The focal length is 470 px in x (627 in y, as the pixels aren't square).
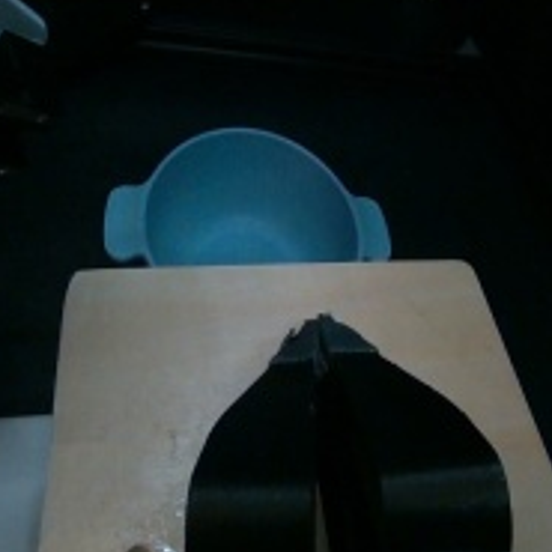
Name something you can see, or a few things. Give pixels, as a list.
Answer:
- blue-grey bowl (243, 201)

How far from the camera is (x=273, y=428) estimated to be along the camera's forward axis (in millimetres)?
86

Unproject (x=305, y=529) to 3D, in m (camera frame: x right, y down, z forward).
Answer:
(0.005, 0.029, 0.070)

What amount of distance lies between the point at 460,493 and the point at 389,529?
0.039ft

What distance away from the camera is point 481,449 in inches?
2.96

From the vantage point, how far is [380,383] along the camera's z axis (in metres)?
0.098

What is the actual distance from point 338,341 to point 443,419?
0.129 ft

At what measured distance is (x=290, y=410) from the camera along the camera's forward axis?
9.2 centimetres

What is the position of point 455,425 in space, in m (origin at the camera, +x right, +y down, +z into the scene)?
(0.032, 0.020, 0.082)

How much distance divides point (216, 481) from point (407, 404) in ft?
0.128

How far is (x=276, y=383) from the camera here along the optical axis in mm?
101

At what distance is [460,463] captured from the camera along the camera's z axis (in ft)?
0.239

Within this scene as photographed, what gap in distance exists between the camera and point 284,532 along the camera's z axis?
0.071 m

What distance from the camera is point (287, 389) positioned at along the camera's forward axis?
0.099 m
